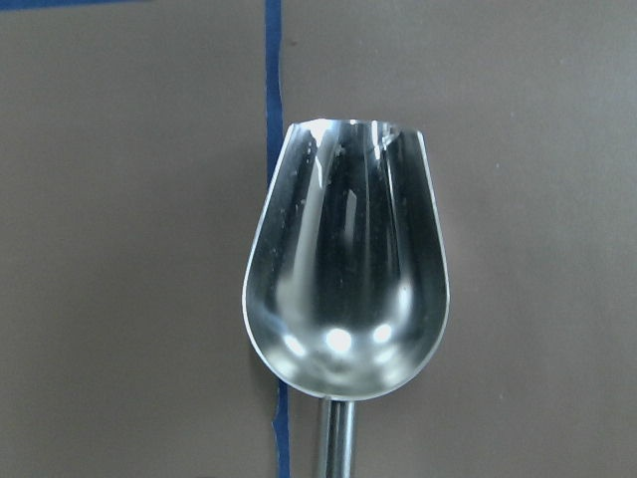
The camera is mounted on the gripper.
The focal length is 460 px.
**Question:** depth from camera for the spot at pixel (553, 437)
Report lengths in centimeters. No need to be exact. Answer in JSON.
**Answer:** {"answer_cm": 25}

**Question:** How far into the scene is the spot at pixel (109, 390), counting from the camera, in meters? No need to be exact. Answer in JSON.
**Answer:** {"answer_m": 0.27}

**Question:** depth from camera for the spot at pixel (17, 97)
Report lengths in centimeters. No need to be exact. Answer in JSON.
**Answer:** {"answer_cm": 28}

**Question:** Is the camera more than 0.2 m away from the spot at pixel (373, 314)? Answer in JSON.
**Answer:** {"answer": true}

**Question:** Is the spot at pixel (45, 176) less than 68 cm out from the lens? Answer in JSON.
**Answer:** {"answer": true}

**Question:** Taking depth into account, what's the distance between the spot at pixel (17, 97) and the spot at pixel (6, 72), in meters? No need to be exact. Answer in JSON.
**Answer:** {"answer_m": 0.02}

